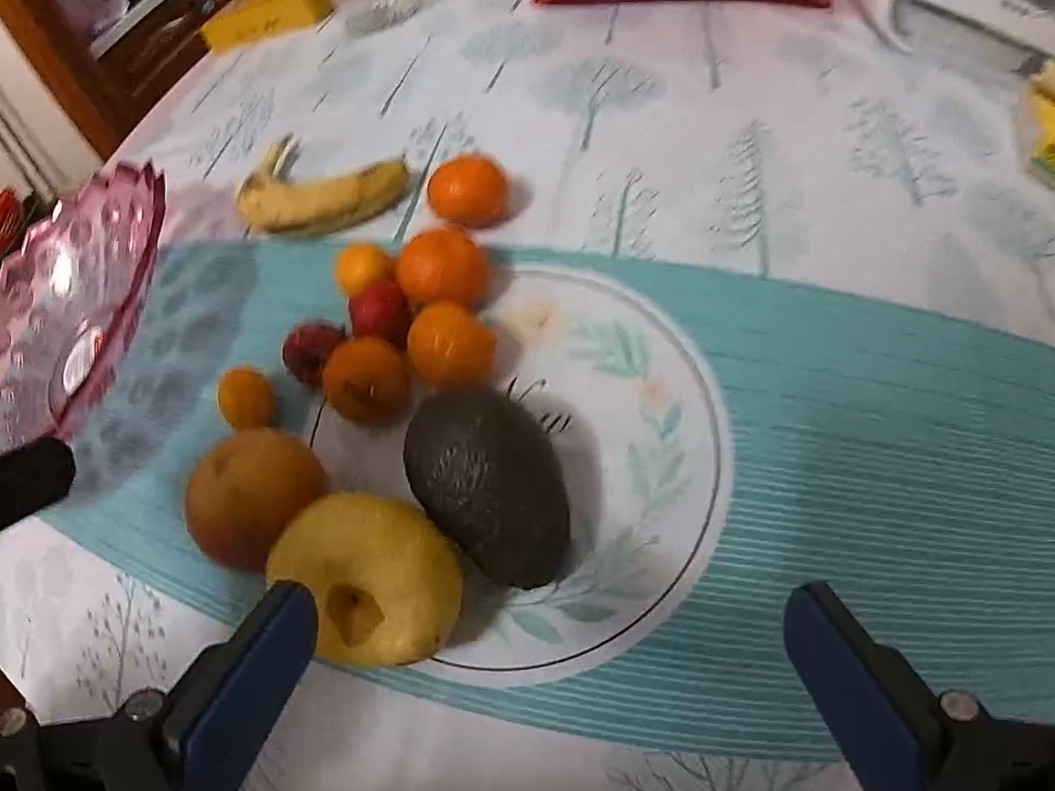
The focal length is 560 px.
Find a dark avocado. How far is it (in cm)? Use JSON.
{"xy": [486, 485], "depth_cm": 19.5}
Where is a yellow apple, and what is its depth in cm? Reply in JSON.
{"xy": [368, 580], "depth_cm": 17.2}
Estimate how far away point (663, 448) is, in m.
0.242
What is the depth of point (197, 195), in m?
0.369
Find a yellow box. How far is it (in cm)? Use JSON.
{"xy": [268, 12], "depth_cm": 46.6}
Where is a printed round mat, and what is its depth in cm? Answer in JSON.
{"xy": [641, 435], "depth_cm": 24.5}
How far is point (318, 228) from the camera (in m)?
0.310
